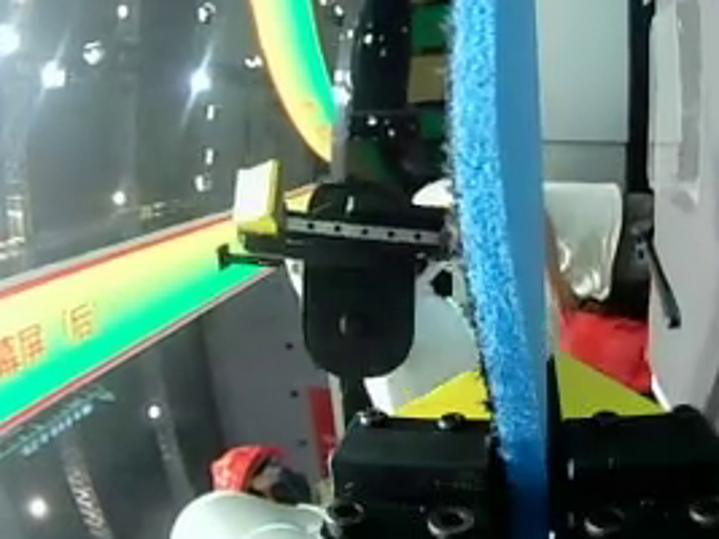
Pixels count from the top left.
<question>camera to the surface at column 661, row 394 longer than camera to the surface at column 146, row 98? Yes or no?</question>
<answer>no</answer>
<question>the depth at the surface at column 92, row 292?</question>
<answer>5.33 metres</answer>
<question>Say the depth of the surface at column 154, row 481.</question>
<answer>6.06 metres</answer>
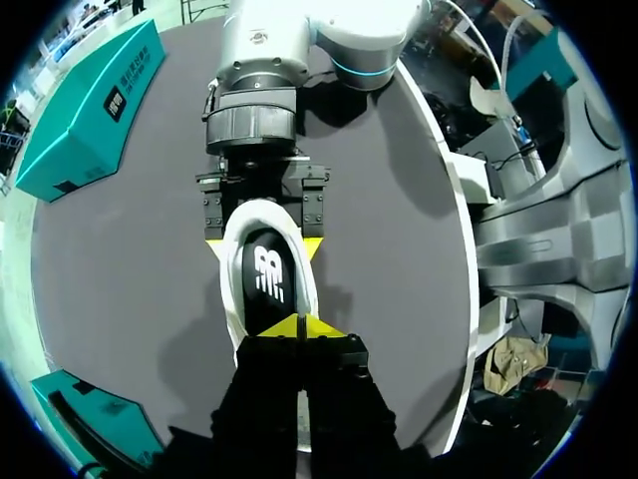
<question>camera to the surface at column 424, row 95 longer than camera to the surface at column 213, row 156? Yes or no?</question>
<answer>yes</answer>
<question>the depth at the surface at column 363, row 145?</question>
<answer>0.31 metres</answer>
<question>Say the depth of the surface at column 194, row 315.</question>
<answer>0.23 metres</answer>
